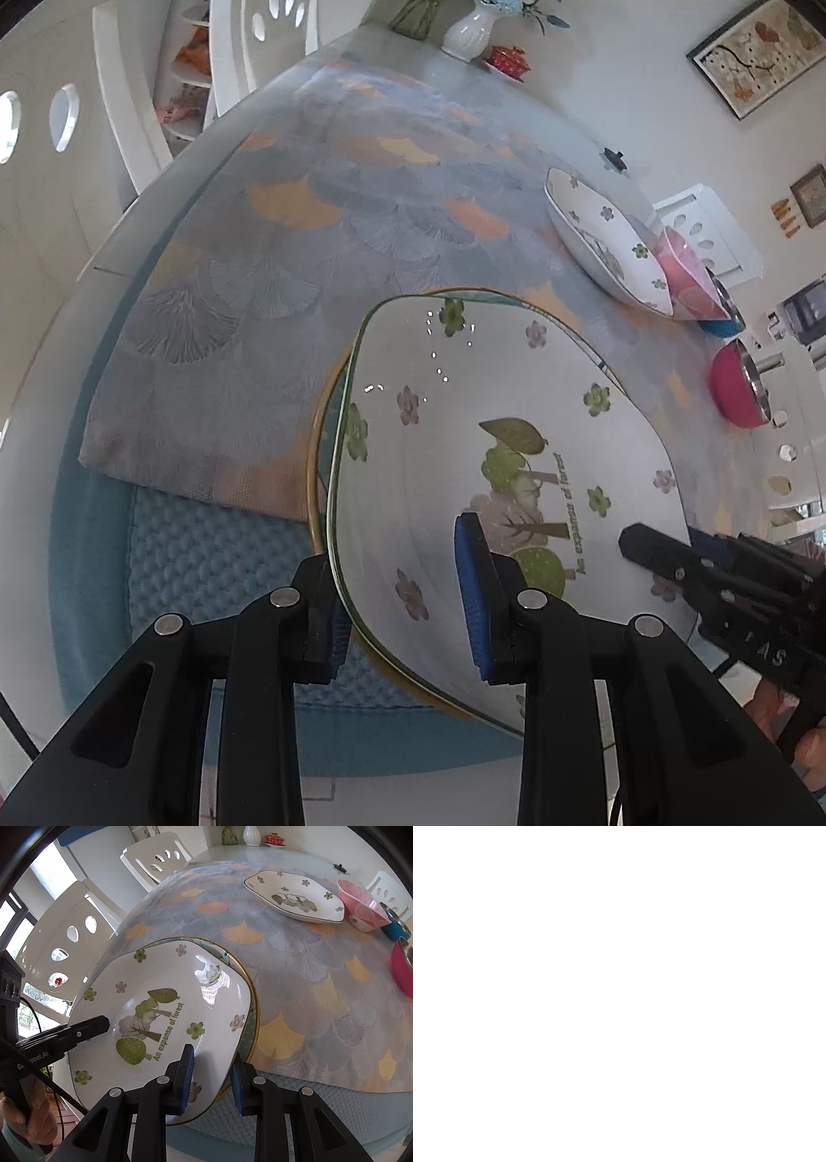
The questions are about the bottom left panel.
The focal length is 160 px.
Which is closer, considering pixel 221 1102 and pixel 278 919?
pixel 221 1102

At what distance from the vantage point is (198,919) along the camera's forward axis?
228 millimetres

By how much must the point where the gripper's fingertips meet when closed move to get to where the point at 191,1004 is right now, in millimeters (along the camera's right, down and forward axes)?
(-16, -41, 21)

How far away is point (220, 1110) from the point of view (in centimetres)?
13.1

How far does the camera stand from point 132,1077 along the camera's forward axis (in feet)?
0.421

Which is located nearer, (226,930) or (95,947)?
(226,930)

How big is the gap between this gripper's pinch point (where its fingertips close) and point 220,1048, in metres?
0.023

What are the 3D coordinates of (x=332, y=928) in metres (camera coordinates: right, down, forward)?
(0.212, -0.138, 0.182)

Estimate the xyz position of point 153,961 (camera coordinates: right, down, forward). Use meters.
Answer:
(-0.063, -0.056, 0.172)

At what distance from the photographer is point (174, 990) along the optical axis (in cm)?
16.0

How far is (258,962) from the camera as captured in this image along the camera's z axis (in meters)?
0.179

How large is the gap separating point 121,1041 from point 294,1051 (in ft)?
0.576

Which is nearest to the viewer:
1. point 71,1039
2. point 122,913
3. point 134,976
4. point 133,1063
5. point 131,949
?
point 71,1039

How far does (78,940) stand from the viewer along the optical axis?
0.909 ft

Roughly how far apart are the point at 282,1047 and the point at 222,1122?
9.4cm

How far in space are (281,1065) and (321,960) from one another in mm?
148

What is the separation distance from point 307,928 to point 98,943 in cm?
47.0

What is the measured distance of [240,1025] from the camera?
109 millimetres

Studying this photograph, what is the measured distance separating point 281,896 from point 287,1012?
0.240m

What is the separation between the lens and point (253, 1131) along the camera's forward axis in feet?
0.381

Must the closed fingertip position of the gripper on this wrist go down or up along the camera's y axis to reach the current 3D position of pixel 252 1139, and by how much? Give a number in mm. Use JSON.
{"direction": "down", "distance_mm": 91}

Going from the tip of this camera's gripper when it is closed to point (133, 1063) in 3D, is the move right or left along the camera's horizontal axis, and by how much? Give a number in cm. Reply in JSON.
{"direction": "left", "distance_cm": 7.3}

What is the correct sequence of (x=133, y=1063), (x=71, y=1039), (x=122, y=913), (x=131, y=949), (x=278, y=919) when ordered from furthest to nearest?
1. (x=122, y=913)
2. (x=131, y=949)
3. (x=278, y=919)
4. (x=133, y=1063)
5. (x=71, y=1039)

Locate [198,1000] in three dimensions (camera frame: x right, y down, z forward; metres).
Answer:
(-0.009, -0.008, 0.150)

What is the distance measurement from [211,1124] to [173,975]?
0.159 meters

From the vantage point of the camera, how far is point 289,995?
6.20 inches

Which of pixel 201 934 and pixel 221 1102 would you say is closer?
pixel 221 1102
